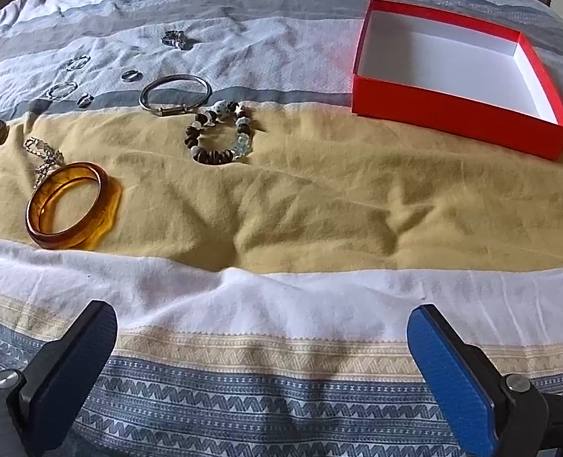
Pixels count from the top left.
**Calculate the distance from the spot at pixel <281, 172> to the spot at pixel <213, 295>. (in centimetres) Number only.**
10.2

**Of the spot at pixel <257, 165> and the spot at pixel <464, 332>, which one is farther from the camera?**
spot at pixel <257, 165>

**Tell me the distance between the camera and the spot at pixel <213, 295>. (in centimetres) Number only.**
19.2

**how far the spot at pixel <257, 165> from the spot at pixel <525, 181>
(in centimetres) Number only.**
20.9

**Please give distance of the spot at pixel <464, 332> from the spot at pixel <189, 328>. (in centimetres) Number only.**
14.5

